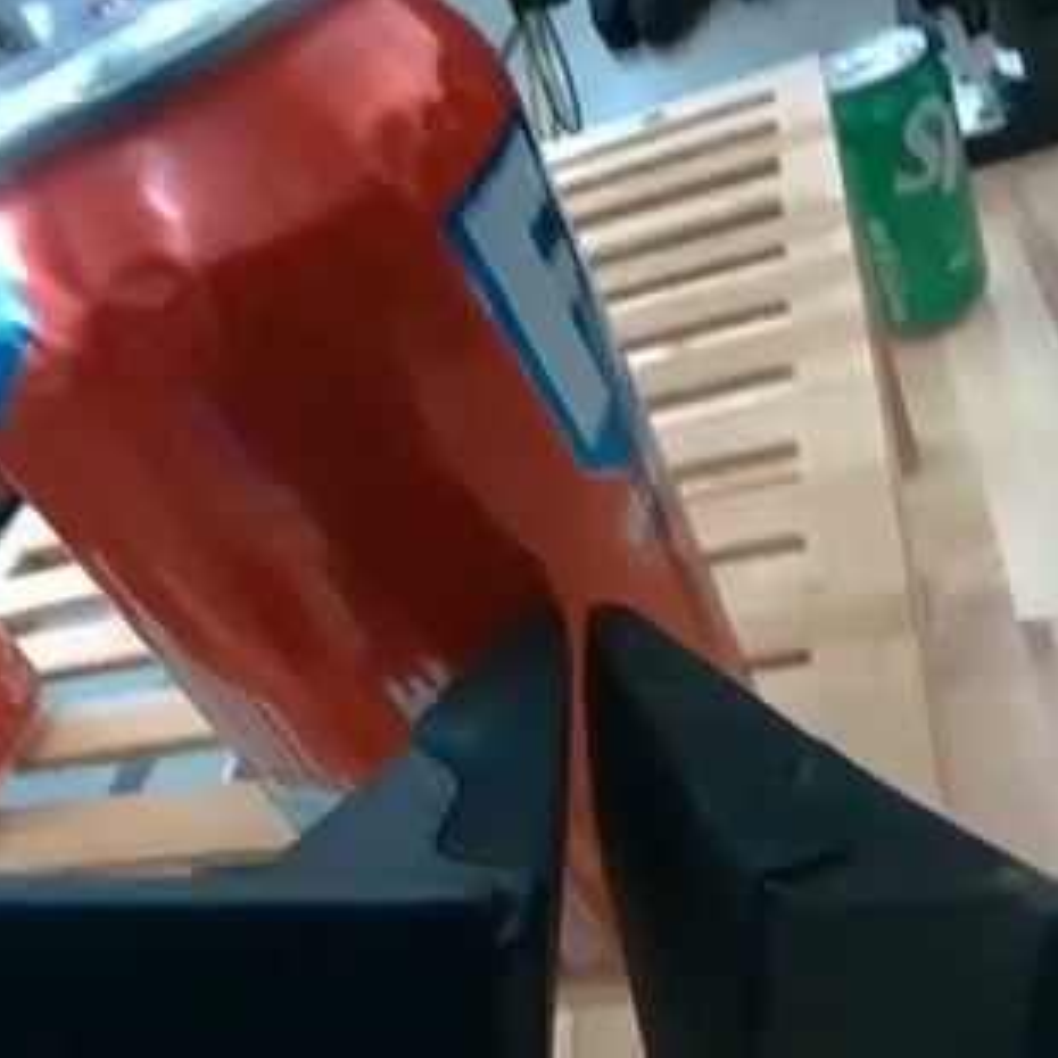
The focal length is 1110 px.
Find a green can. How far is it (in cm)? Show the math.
Position in the image: (899, 141)
Edges: (877, 35), (935, 326)
Apparent size = √((935 − 877)² + (326 − 35)²) = 297 px
Actual size ≈ 12.9 cm
Depth = focal length × actual size / apparent size = 1110 × 12.9 / 297 = 48.2 cm
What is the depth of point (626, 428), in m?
0.115
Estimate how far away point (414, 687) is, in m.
0.107
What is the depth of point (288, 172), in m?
0.087
